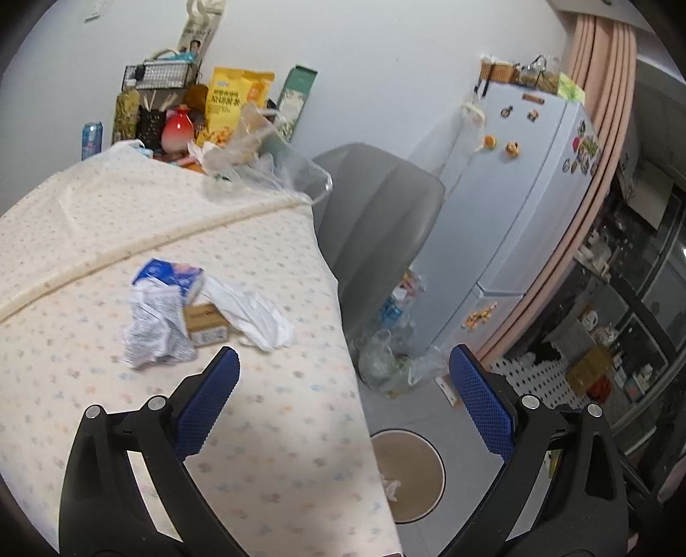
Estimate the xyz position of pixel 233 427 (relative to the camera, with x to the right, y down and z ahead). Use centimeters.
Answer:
(-8.5, 11.9, 16.8)

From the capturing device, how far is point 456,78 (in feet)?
2.833

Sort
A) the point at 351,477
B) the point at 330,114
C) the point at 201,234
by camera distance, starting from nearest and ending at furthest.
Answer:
the point at 351,477 → the point at 201,234 → the point at 330,114

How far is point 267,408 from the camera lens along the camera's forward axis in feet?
0.633

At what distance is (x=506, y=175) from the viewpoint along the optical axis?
0.813 m

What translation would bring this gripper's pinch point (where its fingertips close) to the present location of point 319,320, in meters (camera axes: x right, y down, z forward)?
(-0.027, 0.018, 0.170)

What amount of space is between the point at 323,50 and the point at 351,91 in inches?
8.04

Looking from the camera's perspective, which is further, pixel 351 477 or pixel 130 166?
pixel 130 166

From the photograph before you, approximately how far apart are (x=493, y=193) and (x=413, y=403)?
973 millimetres

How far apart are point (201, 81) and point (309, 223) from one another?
0.751 meters

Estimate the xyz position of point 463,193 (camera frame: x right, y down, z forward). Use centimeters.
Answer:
(51.8, -34.7, 101.5)

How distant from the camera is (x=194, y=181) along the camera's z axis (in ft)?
1.494

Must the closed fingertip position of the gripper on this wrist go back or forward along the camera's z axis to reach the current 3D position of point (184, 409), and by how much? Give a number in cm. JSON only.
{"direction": "back", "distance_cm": 6.7}

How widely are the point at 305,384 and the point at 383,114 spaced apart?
105.3cm

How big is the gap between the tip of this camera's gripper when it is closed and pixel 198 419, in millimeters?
79

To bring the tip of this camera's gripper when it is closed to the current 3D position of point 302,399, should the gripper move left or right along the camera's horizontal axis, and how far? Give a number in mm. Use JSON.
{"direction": "left", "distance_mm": 36}

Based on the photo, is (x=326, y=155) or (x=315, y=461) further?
(x=326, y=155)

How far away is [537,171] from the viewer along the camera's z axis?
2.274 feet

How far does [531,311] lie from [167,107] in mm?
1748

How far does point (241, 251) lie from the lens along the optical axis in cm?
35.1

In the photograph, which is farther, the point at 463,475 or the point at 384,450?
the point at 463,475

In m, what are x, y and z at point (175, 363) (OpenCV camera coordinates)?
(-0.147, 0.078, 0.188)

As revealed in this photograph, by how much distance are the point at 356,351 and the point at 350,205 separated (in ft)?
2.411

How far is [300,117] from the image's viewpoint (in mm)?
862

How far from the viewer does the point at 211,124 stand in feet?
2.006

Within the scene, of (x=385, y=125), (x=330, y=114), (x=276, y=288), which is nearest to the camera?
(x=276, y=288)

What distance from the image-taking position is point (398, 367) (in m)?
1.045
